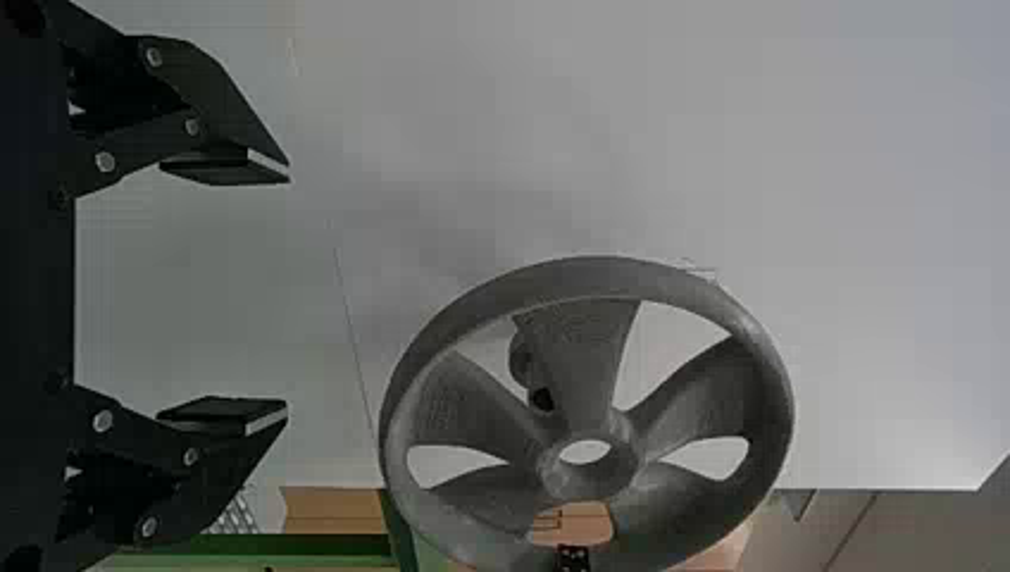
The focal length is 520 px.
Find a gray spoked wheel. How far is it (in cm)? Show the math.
Pixel: (720, 401)
Edges: (382, 414), (792, 414)
Apparent span = 792 - 382 = 410 px
Real span ≈ 27.4 cm
Distance = focal length * real span / apparent span = 520 * 27.4 / 410 = 34.8 cm
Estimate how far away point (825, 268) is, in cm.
49.1
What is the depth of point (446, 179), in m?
0.441
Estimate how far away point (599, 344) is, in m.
0.326
